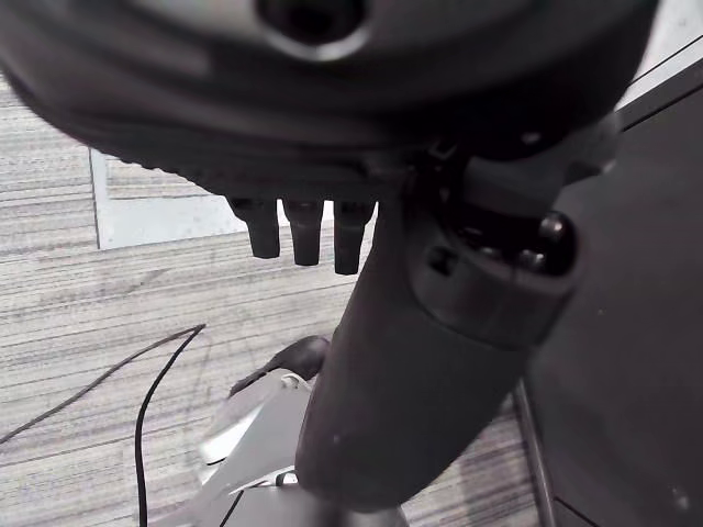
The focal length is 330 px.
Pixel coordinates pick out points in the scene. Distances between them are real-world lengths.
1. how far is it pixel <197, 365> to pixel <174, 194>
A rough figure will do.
31 cm
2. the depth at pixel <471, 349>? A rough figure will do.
6 cm
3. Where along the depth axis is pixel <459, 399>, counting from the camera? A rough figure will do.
7 cm
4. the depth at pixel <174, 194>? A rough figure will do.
60 cm
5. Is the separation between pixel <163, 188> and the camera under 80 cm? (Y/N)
Y
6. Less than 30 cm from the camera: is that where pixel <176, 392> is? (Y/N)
N
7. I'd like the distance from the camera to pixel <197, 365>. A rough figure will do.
56 cm
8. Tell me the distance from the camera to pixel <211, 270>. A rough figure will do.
59 cm
